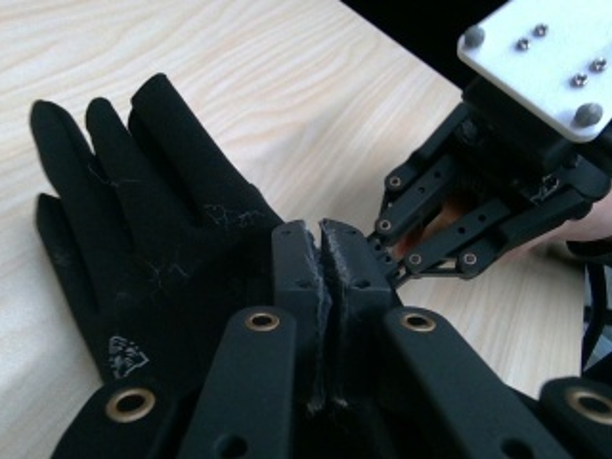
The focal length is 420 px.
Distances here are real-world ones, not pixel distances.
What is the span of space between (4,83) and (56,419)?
0.572 ft

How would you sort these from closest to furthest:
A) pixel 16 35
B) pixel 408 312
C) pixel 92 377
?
1. pixel 408 312
2. pixel 92 377
3. pixel 16 35

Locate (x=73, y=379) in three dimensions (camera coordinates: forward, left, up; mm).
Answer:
(148, 86, -56)

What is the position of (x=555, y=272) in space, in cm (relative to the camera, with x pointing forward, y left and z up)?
(32.3, -18.6, -3.2)

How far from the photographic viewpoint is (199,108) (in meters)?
0.262

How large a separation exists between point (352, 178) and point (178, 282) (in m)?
0.159

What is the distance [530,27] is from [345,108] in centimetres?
19.3

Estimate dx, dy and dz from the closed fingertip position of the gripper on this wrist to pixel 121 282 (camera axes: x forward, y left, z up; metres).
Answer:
(0.046, 0.075, -0.013)

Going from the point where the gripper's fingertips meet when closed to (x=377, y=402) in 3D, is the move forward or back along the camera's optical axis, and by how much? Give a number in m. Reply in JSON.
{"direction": "back", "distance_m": 0.037}

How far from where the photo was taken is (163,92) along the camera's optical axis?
188mm

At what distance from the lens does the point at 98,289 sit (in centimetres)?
15.8

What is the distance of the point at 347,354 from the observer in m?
0.080

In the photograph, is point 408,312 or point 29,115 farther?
point 29,115

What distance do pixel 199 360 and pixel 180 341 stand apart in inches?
0.42

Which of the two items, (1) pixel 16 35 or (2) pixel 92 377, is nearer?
(2) pixel 92 377

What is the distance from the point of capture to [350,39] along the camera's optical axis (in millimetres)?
404

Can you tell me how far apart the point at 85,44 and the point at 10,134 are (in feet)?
0.296

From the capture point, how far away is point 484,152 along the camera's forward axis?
7.68 inches

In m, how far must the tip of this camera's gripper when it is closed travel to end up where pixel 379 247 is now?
0.095

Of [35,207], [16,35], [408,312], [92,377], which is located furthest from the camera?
[16,35]

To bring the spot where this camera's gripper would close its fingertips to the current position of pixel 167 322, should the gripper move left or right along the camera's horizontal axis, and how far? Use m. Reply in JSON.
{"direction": "left", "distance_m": 0.055}

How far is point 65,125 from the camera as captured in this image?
0.189 metres

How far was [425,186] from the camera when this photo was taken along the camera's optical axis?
203 millimetres

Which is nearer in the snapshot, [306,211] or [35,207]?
[35,207]

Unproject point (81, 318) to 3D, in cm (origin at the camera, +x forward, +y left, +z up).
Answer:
(15.4, 8.7, -3.4)

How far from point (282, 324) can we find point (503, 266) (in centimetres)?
27.0

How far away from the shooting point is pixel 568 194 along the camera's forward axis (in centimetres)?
18.0
